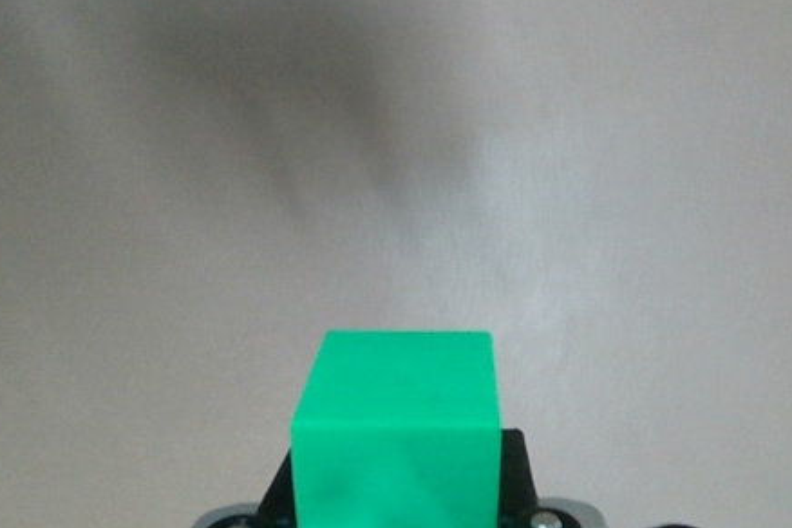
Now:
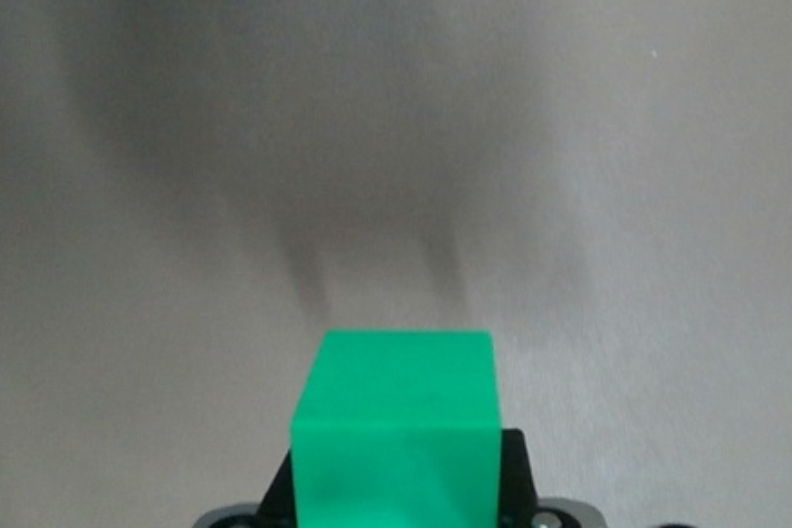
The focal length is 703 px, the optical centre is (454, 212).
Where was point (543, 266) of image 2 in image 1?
out of view
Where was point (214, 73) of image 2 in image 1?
out of view
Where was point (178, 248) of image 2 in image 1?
out of view
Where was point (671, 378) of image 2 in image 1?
out of view
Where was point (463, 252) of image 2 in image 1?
out of view
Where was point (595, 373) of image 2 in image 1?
out of view
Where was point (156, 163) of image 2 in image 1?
out of view
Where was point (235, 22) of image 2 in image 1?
out of view
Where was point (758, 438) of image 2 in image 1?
out of view
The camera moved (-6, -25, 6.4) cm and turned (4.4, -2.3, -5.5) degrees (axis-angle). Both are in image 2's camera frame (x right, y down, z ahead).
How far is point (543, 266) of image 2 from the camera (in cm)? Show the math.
Same point in image 1: out of view, so can't triangulate
Depth ≈ 22.0 cm
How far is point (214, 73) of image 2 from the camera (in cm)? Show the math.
Same point in image 1: out of view, so can't triangulate
Depth ≈ 21.4 cm
